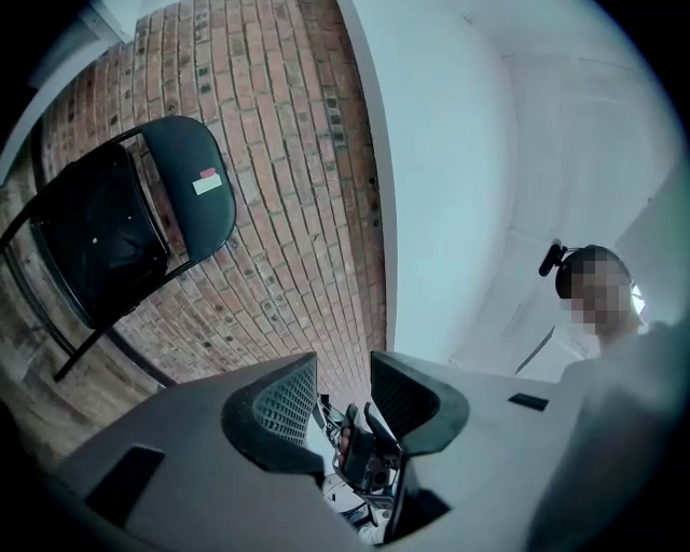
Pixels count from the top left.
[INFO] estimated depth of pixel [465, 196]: 70.0 cm
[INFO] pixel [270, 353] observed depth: 74.3 cm
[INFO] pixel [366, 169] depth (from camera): 57.7 cm
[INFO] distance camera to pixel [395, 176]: 48.8 cm
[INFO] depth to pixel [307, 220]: 56.8 cm
